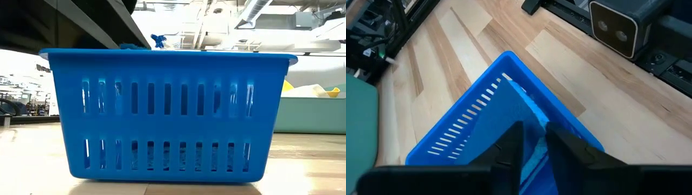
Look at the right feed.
How far ahead of the fingertips, along the gripper's axis, is the light blue sponge at (x=532, y=111)?
7 mm

Determine the axial distance between the fingertips and the basket at (x=471, y=124).
64 mm

I'm trying to aim at the light blue sponge at (x=532, y=111) — tell me the sideways and up/down shift.
left: 2 mm and up: 10 mm

